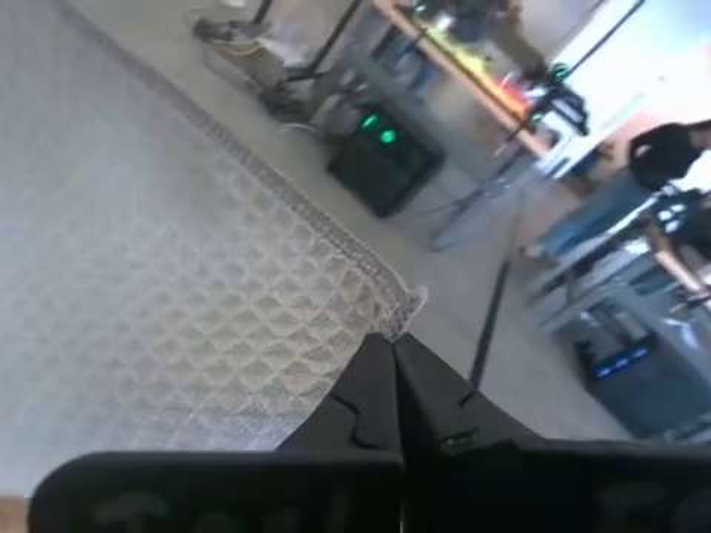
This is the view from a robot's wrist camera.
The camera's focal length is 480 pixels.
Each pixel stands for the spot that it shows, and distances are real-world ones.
est. distance pixel <249, 107> to pixel <493, 62>:
4.7 ft
distant one of pixel <544, 246>, pixel <493, 62>:
pixel <544, 246>
camera range to pixel <249, 107>:
8.8 ft
farther from lens, pixel <557, 193> or pixel <685, 261>:
pixel <557, 193>
